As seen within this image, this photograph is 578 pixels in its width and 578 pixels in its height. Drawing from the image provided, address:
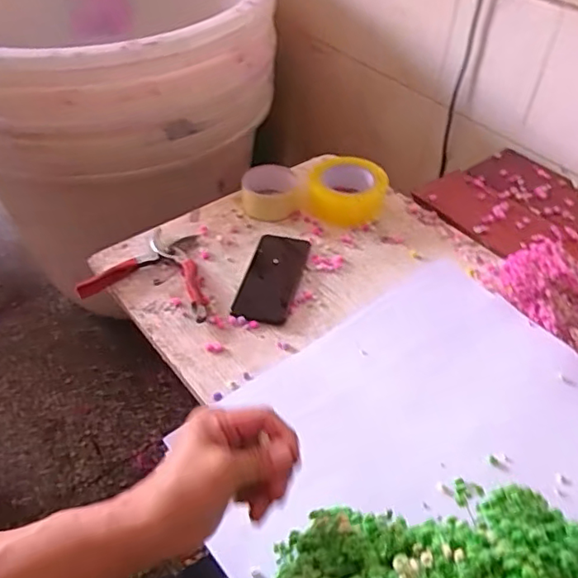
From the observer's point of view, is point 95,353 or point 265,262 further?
point 95,353

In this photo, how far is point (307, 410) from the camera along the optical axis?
0.635m

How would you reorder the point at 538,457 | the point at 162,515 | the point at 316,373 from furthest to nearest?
the point at 316,373 → the point at 538,457 → the point at 162,515

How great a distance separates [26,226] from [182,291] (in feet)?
1.999

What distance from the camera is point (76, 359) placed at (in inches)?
58.10

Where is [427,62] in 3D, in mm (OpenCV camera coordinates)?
(289, -474, 1189)

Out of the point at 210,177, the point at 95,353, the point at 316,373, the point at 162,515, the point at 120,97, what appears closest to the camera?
the point at 162,515

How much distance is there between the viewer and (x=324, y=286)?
2.593ft

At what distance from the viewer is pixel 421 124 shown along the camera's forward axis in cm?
125.5

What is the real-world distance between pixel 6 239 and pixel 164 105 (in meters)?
1.046

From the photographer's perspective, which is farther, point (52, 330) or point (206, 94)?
point (52, 330)

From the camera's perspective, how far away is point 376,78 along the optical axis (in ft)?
4.355

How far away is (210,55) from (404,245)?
1.592 feet

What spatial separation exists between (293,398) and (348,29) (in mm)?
1015

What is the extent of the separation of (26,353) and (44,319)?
11.6 centimetres

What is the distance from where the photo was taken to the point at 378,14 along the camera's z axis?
1.247 metres

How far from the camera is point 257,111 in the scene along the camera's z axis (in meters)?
1.184

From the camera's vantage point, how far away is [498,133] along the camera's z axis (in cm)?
110.6

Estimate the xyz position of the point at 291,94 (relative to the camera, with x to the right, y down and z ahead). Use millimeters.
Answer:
(5, -514, 1503)

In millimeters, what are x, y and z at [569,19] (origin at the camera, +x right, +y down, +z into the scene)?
(446, -429, 904)

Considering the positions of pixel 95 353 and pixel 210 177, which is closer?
pixel 210 177

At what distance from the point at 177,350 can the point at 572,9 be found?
809mm

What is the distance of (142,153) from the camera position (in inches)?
40.92
